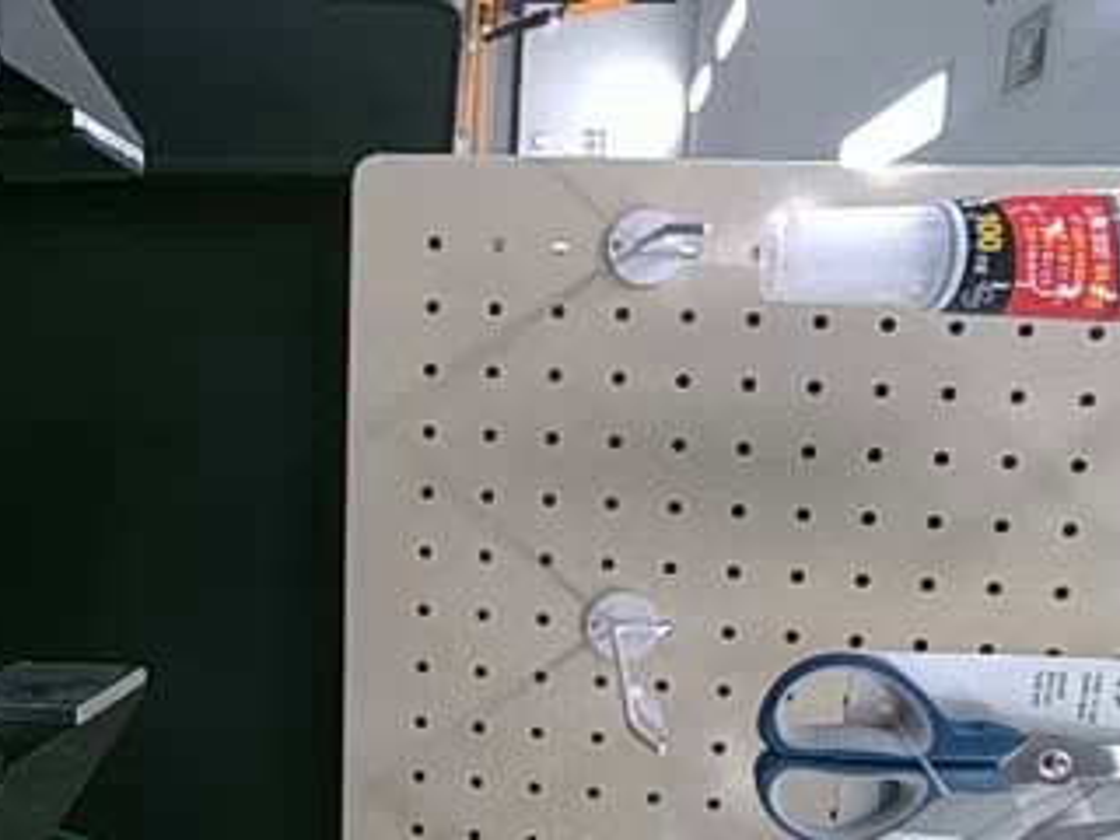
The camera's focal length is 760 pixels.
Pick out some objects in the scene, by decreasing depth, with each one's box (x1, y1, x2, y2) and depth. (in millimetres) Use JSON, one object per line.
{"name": "white hook", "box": [584, 592, 672, 756], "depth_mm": 353}
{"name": "white hook", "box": [606, 210, 714, 287], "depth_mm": 336}

